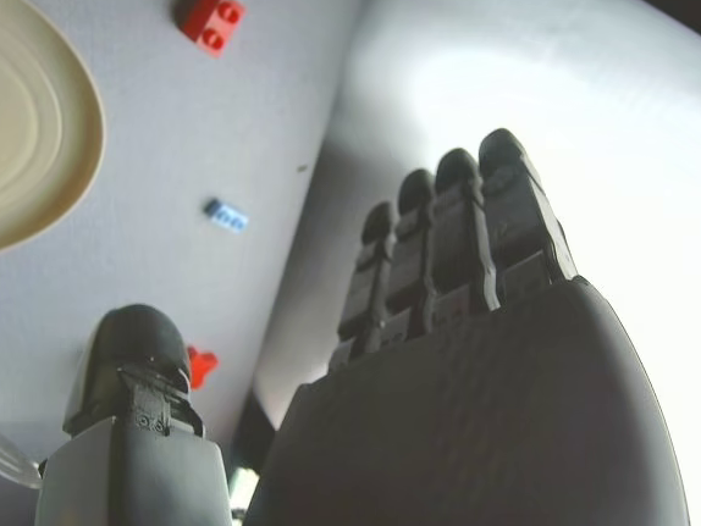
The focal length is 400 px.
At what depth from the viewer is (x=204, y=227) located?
307 mm

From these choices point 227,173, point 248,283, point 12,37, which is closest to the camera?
point 12,37

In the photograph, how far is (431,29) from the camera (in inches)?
9.95

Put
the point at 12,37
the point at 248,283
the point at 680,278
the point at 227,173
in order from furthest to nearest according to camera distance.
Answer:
the point at 248,283, the point at 227,173, the point at 680,278, the point at 12,37

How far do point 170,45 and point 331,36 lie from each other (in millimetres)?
109

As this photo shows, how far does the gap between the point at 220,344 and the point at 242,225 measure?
158 millimetres

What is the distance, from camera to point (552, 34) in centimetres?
21.3

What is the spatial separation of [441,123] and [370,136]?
0.061 m

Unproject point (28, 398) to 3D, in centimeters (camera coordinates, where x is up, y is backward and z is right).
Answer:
(-9.9, -29.8, -23.5)

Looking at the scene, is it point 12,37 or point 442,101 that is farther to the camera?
point 442,101

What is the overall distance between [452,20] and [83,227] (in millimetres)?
258

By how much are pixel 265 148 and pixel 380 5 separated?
125 millimetres

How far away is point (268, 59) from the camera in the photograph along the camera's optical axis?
25.5cm

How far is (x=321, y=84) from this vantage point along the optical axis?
0.294m

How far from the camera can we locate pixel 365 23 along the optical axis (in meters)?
0.278

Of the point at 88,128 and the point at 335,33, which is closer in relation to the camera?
the point at 88,128

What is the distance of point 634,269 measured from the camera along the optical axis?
24.5 cm

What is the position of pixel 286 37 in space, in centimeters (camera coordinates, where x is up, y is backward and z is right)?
(14.3, -25.3, -4.0)

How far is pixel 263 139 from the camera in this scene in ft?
0.956

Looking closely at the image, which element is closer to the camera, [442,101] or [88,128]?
[88,128]

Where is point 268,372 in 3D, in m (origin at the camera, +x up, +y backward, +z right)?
(-0.141, -0.514, -0.105)

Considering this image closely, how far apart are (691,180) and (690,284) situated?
0.067 meters

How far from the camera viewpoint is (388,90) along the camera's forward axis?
0.946ft
